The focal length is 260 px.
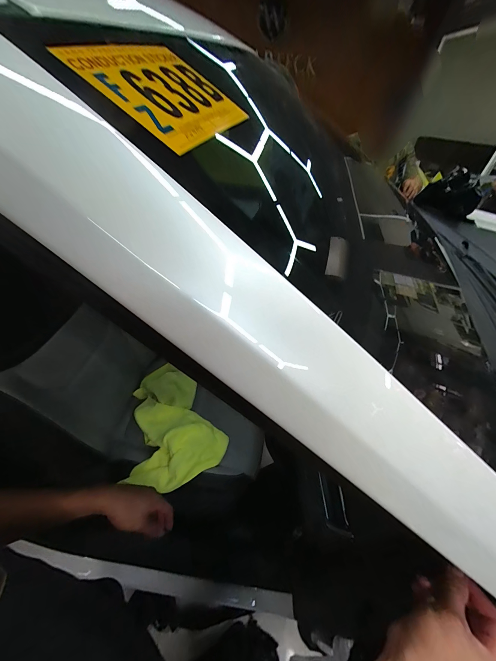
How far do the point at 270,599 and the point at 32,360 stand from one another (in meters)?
0.95

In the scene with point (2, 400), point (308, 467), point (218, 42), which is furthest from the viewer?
point (308, 467)

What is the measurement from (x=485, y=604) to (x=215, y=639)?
1.21 metres

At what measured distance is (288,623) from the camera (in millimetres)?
1040

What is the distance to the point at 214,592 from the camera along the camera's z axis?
2.660 ft

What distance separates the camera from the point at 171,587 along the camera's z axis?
807 millimetres

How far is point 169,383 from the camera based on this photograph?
94.9 centimetres

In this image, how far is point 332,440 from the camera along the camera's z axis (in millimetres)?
173

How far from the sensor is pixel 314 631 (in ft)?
2.50

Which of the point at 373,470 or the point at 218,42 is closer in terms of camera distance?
the point at 373,470

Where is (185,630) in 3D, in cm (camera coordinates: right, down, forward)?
(-24.2, 116.2, 100.4)

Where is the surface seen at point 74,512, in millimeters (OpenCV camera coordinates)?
(-280, 295, 419)

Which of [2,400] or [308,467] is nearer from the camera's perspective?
[2,400]

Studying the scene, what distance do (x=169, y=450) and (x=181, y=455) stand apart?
0.134 ft

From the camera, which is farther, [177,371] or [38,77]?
[177,371]

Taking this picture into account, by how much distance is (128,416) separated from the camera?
87.1 cm

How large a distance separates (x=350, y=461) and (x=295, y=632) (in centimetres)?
137.0

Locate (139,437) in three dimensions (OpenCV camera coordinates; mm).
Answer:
(-354, 350, 847)

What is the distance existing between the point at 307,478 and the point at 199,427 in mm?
454

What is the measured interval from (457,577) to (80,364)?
871 millimetres

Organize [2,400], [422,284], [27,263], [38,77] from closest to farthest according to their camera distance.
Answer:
[38,77], [27,263], [2,400], [422,284]

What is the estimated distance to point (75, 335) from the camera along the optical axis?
736mm

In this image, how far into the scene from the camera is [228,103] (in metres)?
0.24
